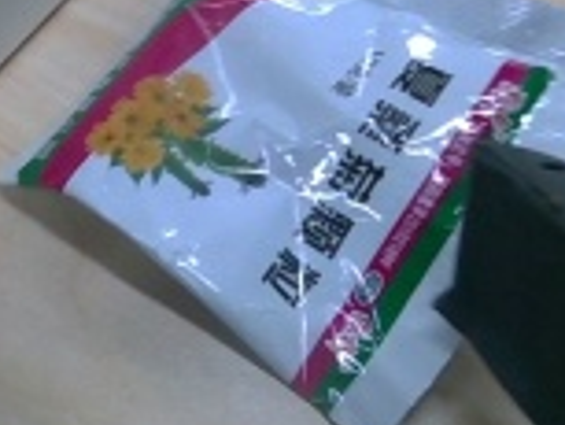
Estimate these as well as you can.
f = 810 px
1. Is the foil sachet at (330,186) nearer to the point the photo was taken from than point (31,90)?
yes
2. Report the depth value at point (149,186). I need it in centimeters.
12.6
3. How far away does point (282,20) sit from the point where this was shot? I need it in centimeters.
13.5
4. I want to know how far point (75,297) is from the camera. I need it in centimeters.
12.7
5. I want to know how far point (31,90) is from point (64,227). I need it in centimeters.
3.1
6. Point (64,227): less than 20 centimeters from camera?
yes
